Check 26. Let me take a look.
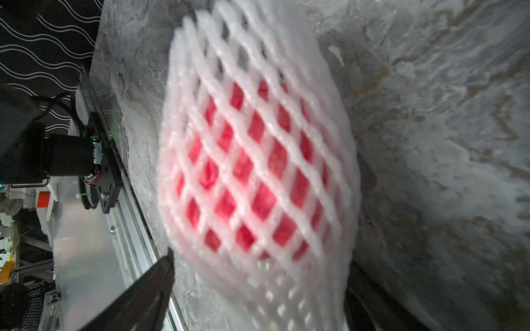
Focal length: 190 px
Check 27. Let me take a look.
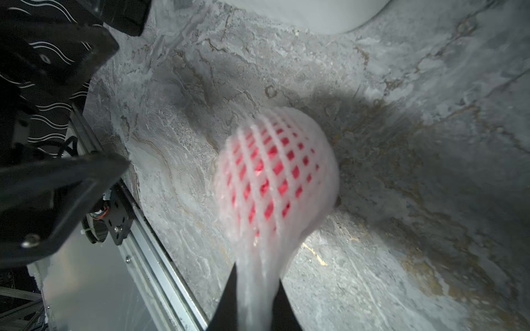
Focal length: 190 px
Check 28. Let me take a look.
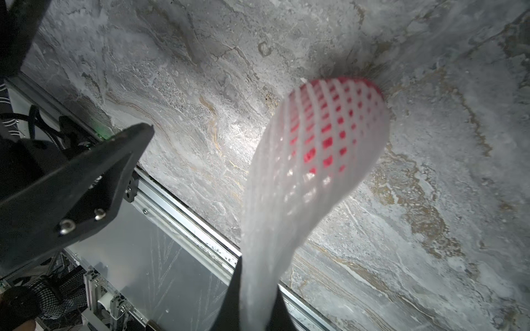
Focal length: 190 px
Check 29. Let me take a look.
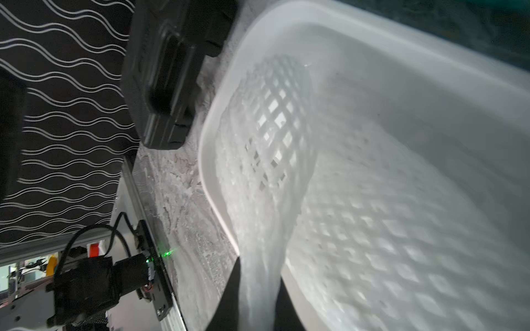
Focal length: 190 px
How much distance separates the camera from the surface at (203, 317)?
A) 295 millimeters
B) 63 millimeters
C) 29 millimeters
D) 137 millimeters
A
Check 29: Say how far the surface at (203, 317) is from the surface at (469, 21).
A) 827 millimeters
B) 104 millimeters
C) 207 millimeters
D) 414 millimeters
D
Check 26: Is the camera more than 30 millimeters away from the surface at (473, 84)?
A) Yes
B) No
A
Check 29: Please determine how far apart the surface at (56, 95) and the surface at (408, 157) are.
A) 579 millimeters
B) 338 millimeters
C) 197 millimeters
A
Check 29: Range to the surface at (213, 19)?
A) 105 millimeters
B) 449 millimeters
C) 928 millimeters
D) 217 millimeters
D
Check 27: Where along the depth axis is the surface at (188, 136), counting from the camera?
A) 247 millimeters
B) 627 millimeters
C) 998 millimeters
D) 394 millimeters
A
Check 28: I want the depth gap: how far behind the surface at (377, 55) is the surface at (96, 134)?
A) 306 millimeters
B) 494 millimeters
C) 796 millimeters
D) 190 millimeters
D
